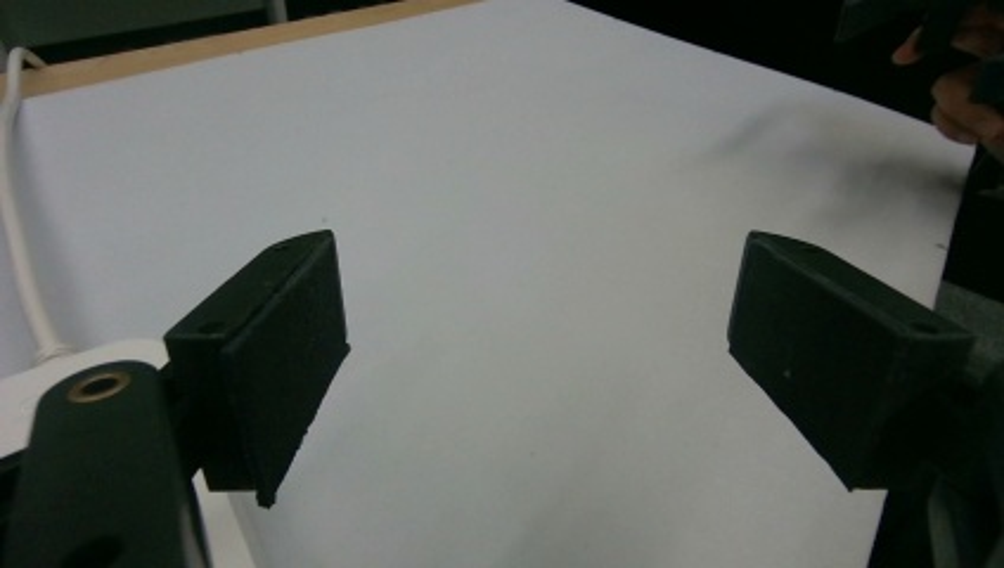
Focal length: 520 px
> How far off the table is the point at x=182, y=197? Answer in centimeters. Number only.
0.0
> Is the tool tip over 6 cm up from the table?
yes
